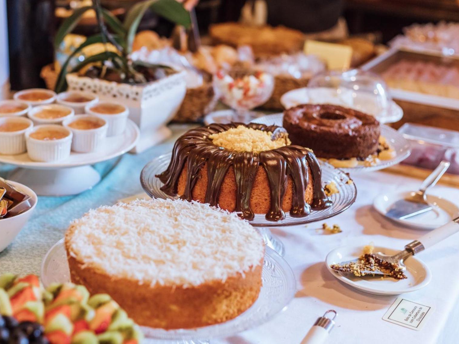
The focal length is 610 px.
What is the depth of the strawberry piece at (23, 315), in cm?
72.9
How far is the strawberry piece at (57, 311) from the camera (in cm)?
74.4
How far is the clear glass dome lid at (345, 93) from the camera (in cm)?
203.7
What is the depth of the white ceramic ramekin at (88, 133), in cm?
148.6
